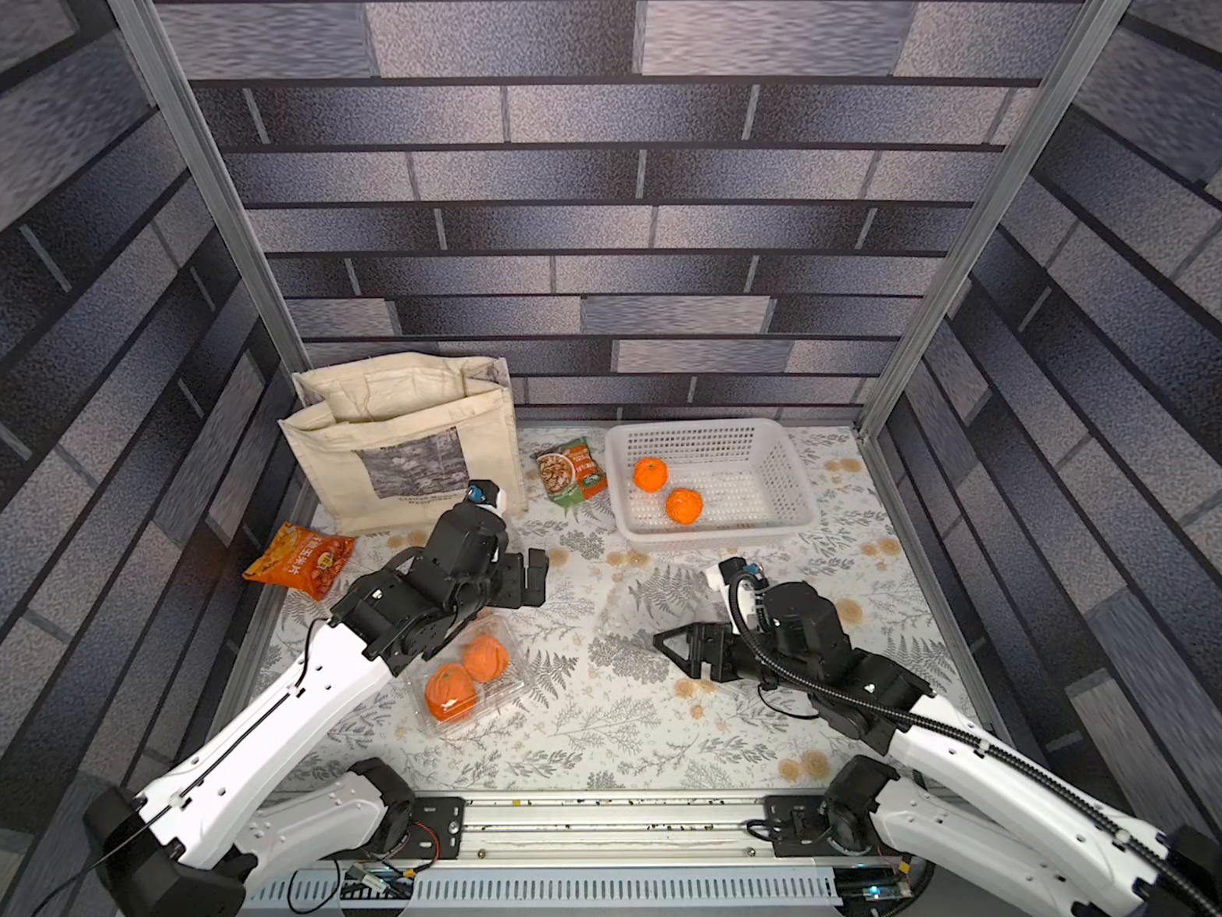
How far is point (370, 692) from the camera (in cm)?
48.4
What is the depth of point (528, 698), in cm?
86.8
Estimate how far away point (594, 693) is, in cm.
87.7
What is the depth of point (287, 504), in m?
1.123
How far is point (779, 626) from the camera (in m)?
0.601
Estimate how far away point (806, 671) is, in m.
0.588
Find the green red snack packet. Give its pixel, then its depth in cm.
(570, 475), 113.6 cm
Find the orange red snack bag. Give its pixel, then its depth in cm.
(305, 560), 97.0 cm
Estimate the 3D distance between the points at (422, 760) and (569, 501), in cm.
51.0
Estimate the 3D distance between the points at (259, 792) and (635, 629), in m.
0.614
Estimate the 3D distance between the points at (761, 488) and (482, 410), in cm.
57.6
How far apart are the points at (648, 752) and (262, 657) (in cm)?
63.8
